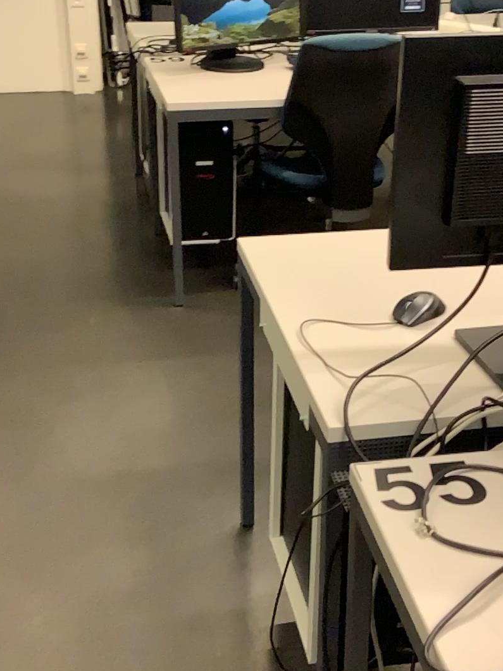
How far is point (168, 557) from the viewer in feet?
7.65

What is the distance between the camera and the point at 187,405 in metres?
2.96

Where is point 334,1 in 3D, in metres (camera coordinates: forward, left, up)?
(3.87, -0.32, 1.29)

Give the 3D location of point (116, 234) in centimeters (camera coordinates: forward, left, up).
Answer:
(426, 57, 42)

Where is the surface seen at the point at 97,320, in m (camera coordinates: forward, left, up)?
(3.48, 0.53, 0.05)

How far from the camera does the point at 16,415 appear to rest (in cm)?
290

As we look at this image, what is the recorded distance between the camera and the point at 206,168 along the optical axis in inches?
144

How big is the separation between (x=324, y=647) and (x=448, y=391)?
0.44 meters

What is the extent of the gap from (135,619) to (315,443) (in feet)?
2.77

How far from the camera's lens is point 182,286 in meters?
3.72

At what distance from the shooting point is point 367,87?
10.4 ft

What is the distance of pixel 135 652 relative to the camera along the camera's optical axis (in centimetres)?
205

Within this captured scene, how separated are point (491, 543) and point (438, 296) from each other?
702 millimetres

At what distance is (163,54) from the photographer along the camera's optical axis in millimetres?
3909

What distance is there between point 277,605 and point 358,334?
0.75m

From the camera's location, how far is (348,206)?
11.0 feet
